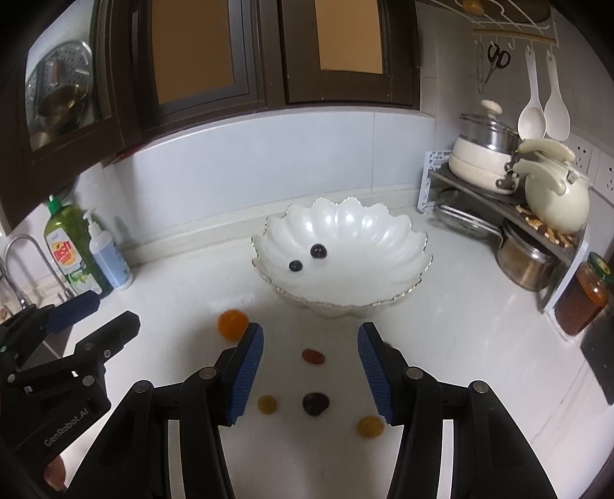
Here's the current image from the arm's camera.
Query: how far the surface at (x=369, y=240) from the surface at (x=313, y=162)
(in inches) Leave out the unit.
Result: 7.8
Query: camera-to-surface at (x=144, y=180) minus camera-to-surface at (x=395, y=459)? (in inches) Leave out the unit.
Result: 7.8
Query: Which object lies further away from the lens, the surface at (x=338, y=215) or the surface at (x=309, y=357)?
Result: surface at (x=338, y=215)
